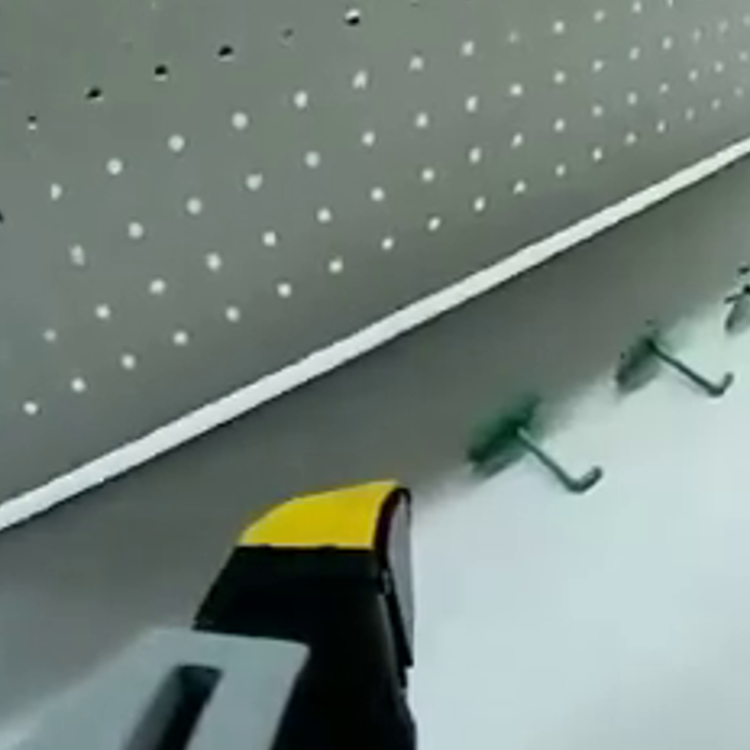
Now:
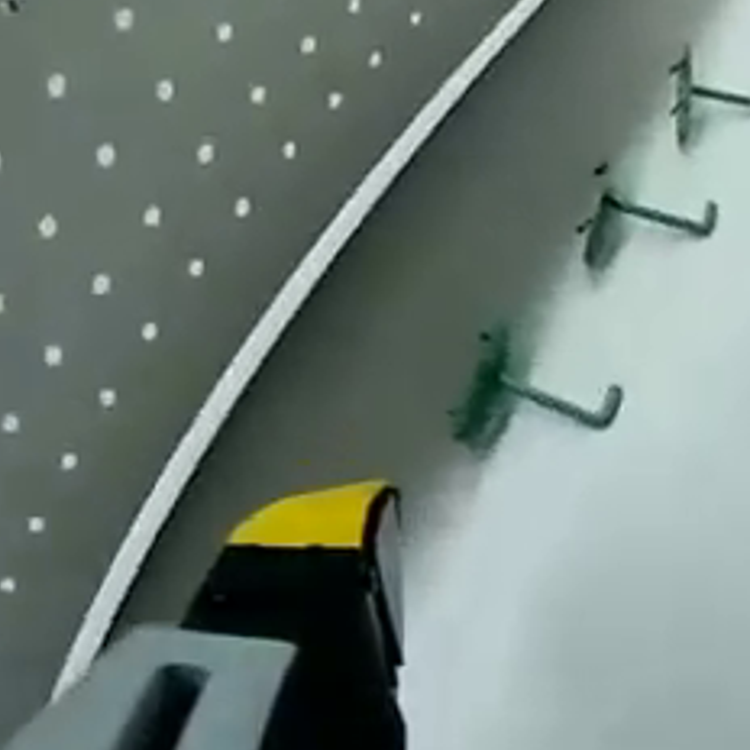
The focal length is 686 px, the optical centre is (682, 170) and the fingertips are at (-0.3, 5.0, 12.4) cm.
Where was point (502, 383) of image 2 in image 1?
[518, 434]
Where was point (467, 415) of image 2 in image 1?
[484, 444]
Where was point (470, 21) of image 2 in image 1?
[568, 203]
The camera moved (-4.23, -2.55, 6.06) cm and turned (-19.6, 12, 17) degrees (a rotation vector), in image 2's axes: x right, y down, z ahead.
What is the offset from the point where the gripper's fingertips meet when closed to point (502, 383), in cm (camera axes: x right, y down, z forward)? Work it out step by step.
Same point in image 1: (518, 434)
Lens distortion: too large to triangulate
Estimated depth ~ 20.0 cm
Right of the camera ~ -5.6 cm
Down from the camera ~ 6.6 cm
Offset = (right, down, depth) - fingertips = (-5.6, 6.6, 20.0) - (-0.3, 5.0, 12.4) = (-5.3, 1.6, 7.6) cm
Between the fingers? no
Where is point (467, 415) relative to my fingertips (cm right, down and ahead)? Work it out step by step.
Same point in image 1: (484, 444)
Lens distortion: too large to triangulate
Estimated depth ~ 18.9 cm
Right of the camera ~ -6.5 cm
Down from the camera ~ 7.3 cm
Offset = (right, down, depth) - fingertips = (-6.5, 7.3, 18.9) - (-0.3, 5.0, 12.4) = (-6.2, 2.3, 6.5) cm
Between the fingers? no
